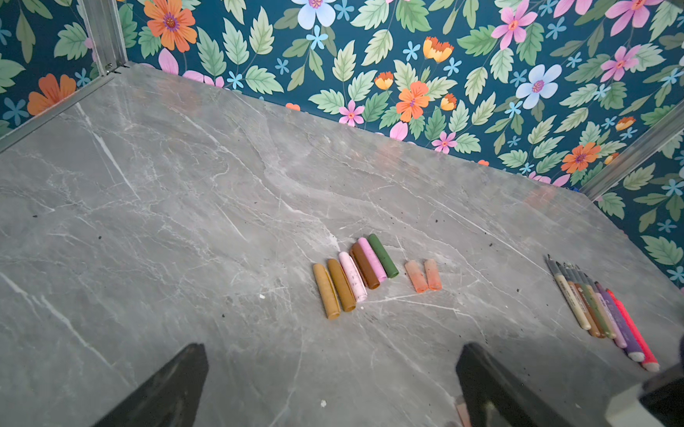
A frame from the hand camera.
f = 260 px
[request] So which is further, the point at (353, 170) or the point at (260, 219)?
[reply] the point at (353, 170)
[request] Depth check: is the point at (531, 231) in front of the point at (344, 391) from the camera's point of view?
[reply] nope
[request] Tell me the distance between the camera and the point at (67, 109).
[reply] roughly 34.5 cm
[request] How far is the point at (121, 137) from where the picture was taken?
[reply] roughly 34.2 cm
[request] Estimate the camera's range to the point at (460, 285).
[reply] roughly 35.8 cm
